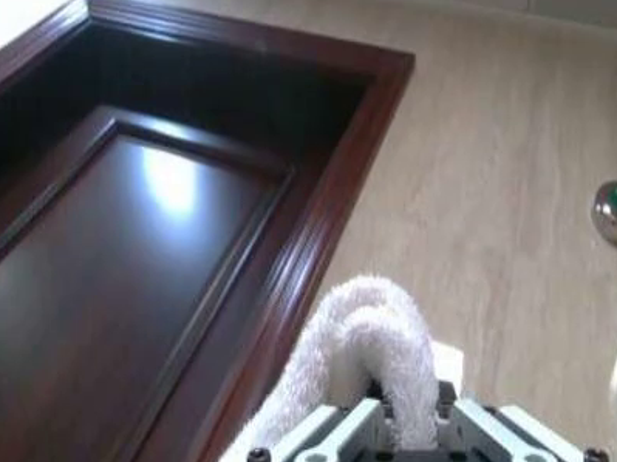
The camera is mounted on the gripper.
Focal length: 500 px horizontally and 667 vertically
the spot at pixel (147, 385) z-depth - 0.755 m.
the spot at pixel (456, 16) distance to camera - 1.140 m.
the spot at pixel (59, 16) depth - 1.242 m.
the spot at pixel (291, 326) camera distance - 0.635 m.
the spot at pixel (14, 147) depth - 1.114 m.
